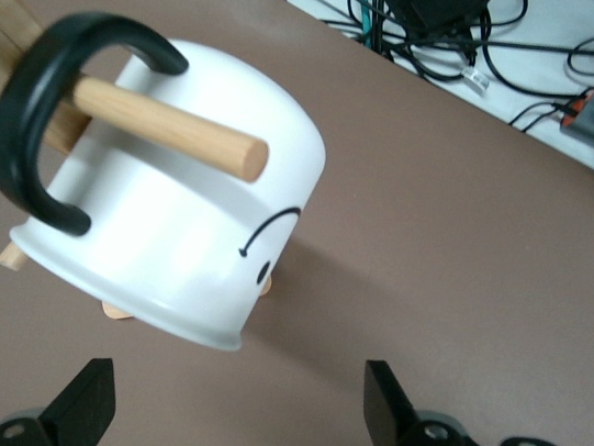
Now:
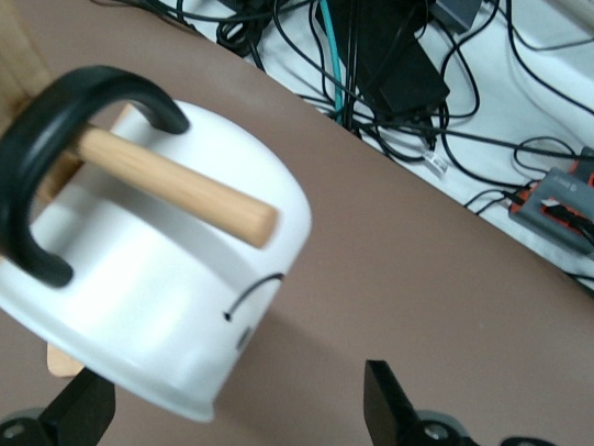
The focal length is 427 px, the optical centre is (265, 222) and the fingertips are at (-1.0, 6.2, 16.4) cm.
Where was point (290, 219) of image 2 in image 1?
[302, 150]
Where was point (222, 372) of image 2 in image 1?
[246, 306]
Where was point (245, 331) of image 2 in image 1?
[264, 265]
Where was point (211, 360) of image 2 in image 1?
[233, 295]
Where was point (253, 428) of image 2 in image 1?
[296, 357]
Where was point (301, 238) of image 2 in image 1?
[318, 171]
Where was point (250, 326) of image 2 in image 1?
[270, 261]
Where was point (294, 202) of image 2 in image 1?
[306, 134]
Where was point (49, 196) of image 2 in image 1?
[66, 149]
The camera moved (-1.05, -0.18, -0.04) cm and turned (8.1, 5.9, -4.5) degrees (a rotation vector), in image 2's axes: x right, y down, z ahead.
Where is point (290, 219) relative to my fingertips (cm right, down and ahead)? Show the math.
Match in image 1: (302, 150)
Lens distortion: small
Without the rotation = (302, 150) rotated by (-8.1, -5.9, 4.5) degrees = (261, 213)
Disparity in x = 261 - 290 = -29 px
Pixels from centre = 261 - 265 = -4 px
Depth = (focal length × move right - pixels from centre × move ahead) / disparity = (427 × (-1.05) - (-4) × (-0.04)) / (-29) = (-448.35 - 0.16) / (-29) = -448.51 / (-29) = 15.5 cm
Right of the camera = (x - centre x) × depth / focal length = (290 - 265) × 15.5 / 427 = 0.9 cm
Down from the camera = (y - centre y) × depth / focal length = (219 - 222) × 15.5 / 427 = -0.1 cm
Offset = (right, down, depth) - fingertips = (0.9, -0.1, 15.5) - (-1.0, 6.2, 16.4) = (1.9, -6.3, -0.9) cm
Between the fingers? no
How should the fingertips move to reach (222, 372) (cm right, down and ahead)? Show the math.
Match in image 1: (246, 306)
Lens distortion: small
Without the rotation = (246, 306) rotated by (-8.1, -5.9, 4.5) degrees = (191, 369)
Disparity in x = 191 - 222 = -31 px
Pixels from centre = 191 - 265 = -74 px
Depth = (focal length × move right - pixels from centre × move ahead) / disparity = (427 × (-1.05) - (-74) × (-0.04)) / (-31) = (-448.35 - 2.96) / (-31) = -451.31 / (-31) = 14.6 cm
Right of the camera = (x - centre x) × depth / focal length = (222 - 265) × 14.6 / 427 = -1.5 cm
Down from the camera = (y - centre y) × depth / focal length = (372 - 222) × 14.6 / 427 = 5.1 cm
Offset = (right, down, depth) - fingertips = (-1.5, 5.1, 14.6) - (-1.0, 6.2, 16.4) = (-0.5, -1.1, -1.8) cm
Between the fingers? maybe
